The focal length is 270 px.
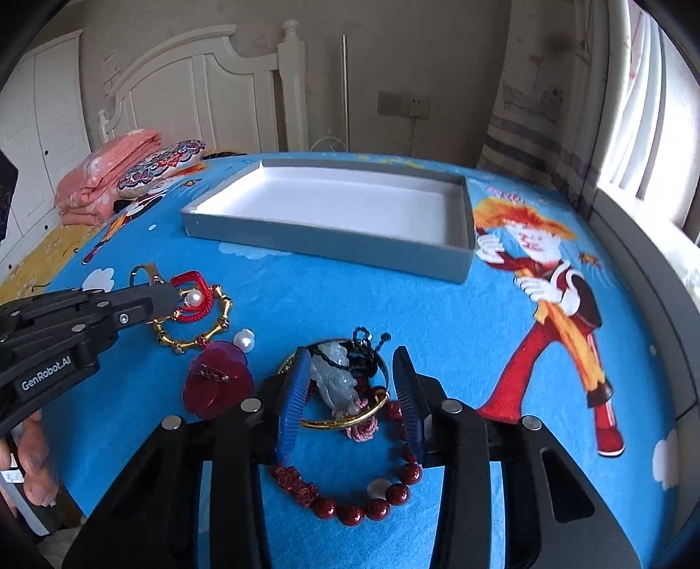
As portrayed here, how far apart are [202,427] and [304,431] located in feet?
0.229

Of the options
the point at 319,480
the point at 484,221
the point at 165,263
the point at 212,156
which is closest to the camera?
the point at 319,480

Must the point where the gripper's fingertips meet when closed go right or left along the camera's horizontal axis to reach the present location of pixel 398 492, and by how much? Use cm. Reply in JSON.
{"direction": "right", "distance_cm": 2.0}

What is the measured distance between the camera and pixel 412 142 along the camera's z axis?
82.6 cm

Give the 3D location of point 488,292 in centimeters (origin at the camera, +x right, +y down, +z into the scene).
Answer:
(10.7, 0.2, 19.4)

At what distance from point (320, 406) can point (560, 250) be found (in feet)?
0.971

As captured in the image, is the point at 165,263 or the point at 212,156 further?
the point at 212,156

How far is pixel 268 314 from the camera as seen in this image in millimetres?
183

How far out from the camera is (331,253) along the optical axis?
219 mm

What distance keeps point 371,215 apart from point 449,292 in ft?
0.405

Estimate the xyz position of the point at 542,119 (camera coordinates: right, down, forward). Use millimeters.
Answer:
(428, -383, 401)

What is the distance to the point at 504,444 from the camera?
0.060 metres

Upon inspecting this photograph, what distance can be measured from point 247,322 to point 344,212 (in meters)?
0.160

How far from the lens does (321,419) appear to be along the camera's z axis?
0.427ft

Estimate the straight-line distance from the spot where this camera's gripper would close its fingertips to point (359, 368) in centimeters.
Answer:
0.4

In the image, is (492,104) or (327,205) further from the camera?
(492,104)

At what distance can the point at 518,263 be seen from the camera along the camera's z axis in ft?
0.719

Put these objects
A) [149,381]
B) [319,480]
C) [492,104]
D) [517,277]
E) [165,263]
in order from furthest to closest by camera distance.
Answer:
[492,104] > [165,263] > [517,277] > [149,381] > [319,480]

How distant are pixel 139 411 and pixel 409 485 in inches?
6.63

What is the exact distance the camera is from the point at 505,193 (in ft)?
1.120

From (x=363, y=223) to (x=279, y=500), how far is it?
0.239 metres

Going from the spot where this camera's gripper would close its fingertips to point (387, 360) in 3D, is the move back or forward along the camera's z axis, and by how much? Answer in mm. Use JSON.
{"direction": "forward", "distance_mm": 27}

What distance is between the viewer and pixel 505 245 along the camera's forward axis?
0.239 m

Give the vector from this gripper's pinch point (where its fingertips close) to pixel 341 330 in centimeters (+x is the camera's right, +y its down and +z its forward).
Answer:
(-0.8, -1.0, 4.3)

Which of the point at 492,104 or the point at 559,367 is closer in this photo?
the point at 559,367

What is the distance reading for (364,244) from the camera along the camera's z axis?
205 millimetres

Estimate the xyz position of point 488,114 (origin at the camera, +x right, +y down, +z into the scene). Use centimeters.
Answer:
(45.6, -58.2, 67.5)
